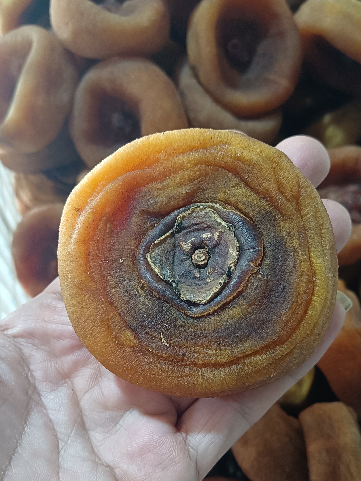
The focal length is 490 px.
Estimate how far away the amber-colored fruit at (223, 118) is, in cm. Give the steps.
Opposite edges: (177, 85), (275, 137)
Physical span ≈ 7.4 cm
Span in the image = sqrt((275 - 177)^2 + (137 - 85)^2) = 111 px
Distance from the camera = focal length * physical span / span in the image = 490 * 7.4 / 111 = 32.7 cm
